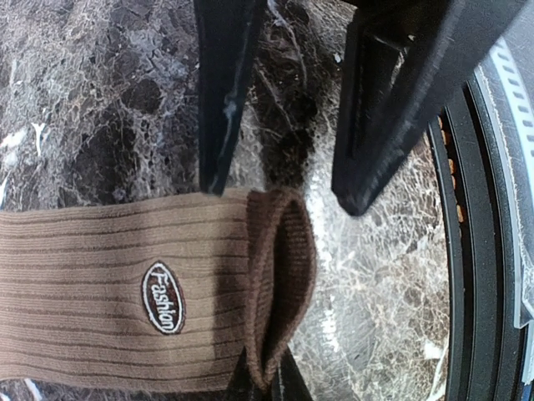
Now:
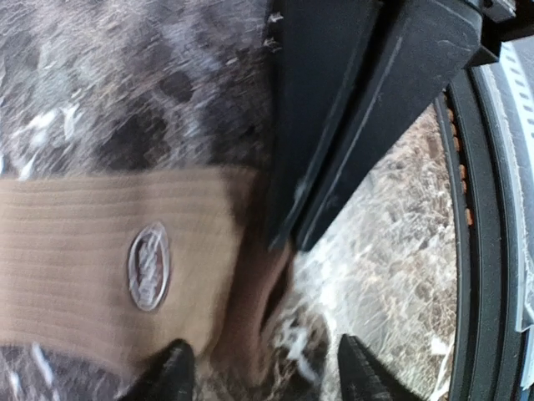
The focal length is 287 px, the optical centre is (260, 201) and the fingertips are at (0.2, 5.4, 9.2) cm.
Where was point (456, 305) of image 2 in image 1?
[449, 307]
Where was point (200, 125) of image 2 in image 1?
[169, 134]
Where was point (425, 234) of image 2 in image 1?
[413, 236]
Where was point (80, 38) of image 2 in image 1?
[50, 50]
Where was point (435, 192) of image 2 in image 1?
[422, 191]
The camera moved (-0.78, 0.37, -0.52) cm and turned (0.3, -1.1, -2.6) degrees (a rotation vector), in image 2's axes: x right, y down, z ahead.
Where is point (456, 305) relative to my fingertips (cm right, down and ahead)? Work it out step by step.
Match in image 1: (449, 307)
Lens distortion: significant, but it mostly cancels in the depth
Without the rotation = (449, 307) rotated by (-0.3, 1.1, 2.6) degrees = (452, 319)
Parallax in y = 319 − 305 = 14 px
Pixels from centre = 319 − 201 = 118 px
Depth = (focal length × move down − pixels from centre × move ahead) ÷ parallax = (287 × 0.37 − 118 × (-0.52)) ÷ 14 = (106.19 − (-61.36)) ÷ 14 = 167.55 ÷ 14 = 12.0 cm
Right of the camera ≈ 10.4 cm
Down from the camera ≈ 5.4 cm
From the fingertips = (right, down, depth) − fingertips = (10.4, 5.4, 12.0) − (0.2, 5.4, 9.2) = (10.2, 0.0, 2.8) cm
Between the fingers? no
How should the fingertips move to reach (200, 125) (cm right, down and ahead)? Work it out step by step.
Match in image 1: (169, 134)
Lens distortion: too large to triangulate
Depth by eye ≈ 11.0 cm
Right of the camera = (x − centre x) × depth ÷ focal length = (200 − 260) × 11.0 ÷ 287 = -2.3 cm
Down from the camera = (y − centre y) × depth ÷ focal length = (125 − 201) × 11.0 ÷ 287 = -2.9 cm
From the fingertips = (right, down, depth) − fingertips = (-2.3, -2.9, 11.0) − (0.2, 5.4, 9.2) = (-2.5, -8.3, 1.8) cm
Between the fingers? no
